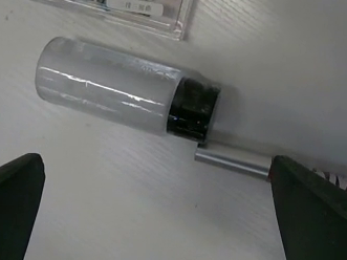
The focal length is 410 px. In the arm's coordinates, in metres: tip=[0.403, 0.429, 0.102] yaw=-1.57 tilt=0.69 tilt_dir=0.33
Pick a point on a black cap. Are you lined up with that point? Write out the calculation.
Black cap: pixel (193, 109)
Spot straight below the gripper: (186, 127)
Error right in the picture ≈ 0.003 m
Error up in the picture ≈ 0.009 m
Picture right, in the arm's axes = (cos(yaw), sin(yaw)) = (cos(-1.57), sin(-1.57)) = (0.001, -1.000)
Picture up, in the arm's axes = (-sin(yaw), cos(yaw)) = (1.000, 0.001)
Move = error right × picture right + error up × picture up = 0.003 × (0.001, -1.000) + 0.009 × (1.000, 0.001) = (0.009, -0.003) m
Target = tip + move = (0.403, 0.429) + (0.009, -0.003) = (0.412, 0.426) m
Length of the move = √(0.009² + (-0.003)²) = 0.009 m
Lined up (within 0.02 m)? 0.009 < 0.02, so yes
